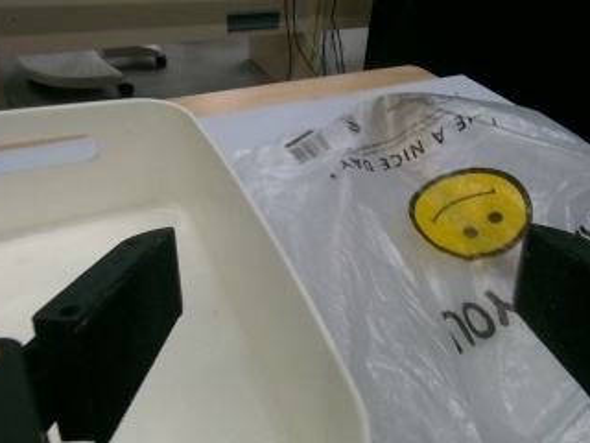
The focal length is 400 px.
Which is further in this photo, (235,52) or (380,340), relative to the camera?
(235,52)

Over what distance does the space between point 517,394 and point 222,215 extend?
21.2 cm

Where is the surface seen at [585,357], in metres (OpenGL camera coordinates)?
(0.057, -0.027, -0.076)

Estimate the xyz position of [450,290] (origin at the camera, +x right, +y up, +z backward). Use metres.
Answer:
(0.117, -0.052, -0.296)

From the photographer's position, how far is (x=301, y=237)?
1.066 ft

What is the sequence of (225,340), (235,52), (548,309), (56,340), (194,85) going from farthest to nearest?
(235,52), (194,85), (225,340), (548,309), (56,340)

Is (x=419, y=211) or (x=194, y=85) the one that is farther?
(x=194, y=85)

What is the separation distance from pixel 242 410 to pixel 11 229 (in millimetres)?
212

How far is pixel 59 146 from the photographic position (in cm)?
38.3

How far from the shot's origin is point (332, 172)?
393mm

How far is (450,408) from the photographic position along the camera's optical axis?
0.23 metres

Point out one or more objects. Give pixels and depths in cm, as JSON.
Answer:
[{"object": "tray", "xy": [220, 185], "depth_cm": 24.3}, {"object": "bag", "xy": [377, 240], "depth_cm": 32.8}]

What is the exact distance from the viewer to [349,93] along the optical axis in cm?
58.9

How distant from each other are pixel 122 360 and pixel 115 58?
207.8 centimetres

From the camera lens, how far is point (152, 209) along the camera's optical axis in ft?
1.06

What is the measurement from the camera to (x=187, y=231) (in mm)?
312

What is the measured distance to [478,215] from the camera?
1.180 feet

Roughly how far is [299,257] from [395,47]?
1.32 metres
